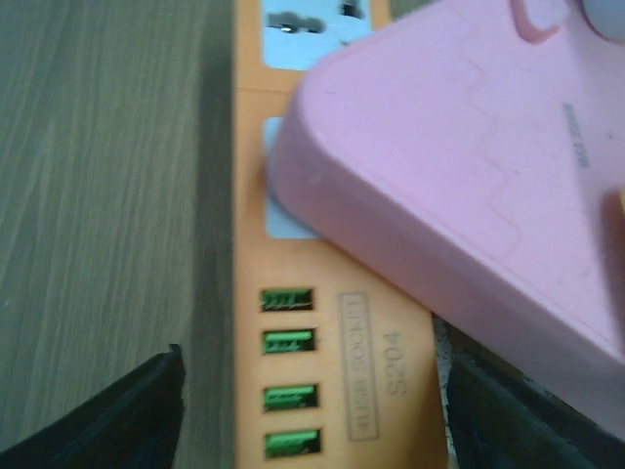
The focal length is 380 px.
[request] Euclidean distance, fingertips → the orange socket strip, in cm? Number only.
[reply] 1.7
